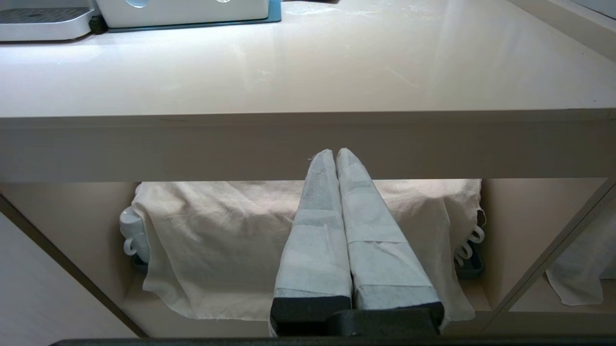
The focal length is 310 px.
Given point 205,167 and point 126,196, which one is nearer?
point 205,167

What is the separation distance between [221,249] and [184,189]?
5.92 inches

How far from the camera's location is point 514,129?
33.3 centimetres

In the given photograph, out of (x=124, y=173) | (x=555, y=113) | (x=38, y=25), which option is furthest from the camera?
(x=38, y=25)

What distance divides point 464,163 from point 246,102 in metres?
0.261

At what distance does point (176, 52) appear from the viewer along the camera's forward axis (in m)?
0.455

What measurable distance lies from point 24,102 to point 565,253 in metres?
0.975

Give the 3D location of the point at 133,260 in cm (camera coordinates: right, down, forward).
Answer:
(-39.7, 18.7, 70.7)

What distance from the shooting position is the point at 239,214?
0.643 meters

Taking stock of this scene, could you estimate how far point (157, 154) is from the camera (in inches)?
14.49

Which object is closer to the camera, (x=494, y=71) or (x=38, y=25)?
(x=494, y=71)

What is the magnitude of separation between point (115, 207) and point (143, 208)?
0.196 ft

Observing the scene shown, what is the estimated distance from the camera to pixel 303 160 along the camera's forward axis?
0.367 meters

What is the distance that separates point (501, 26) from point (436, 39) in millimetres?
126

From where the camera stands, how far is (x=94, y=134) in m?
0.351

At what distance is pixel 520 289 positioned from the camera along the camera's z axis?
1.939 ft

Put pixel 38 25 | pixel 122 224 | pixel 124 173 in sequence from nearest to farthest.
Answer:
pixel 124 173, pixel 38 25, pixel 122 224

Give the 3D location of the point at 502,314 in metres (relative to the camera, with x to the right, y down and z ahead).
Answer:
(0.411, 0.291, 0.666)

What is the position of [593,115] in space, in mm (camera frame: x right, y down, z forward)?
(290, -64, 321)

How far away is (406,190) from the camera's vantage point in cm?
61.7

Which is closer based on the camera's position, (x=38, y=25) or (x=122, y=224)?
(x=38, y=25)

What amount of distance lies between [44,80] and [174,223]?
33.5 cm

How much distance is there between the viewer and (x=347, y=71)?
1.279ft
